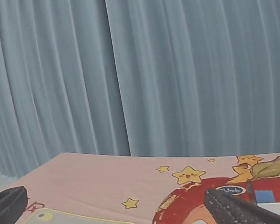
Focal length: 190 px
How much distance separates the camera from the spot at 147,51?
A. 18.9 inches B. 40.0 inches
B
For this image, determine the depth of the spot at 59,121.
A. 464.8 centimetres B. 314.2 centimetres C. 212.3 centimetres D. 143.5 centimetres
D
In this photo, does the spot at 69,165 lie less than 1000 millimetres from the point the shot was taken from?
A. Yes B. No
A
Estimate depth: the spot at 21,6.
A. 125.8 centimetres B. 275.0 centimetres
A
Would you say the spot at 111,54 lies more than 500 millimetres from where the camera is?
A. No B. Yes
B
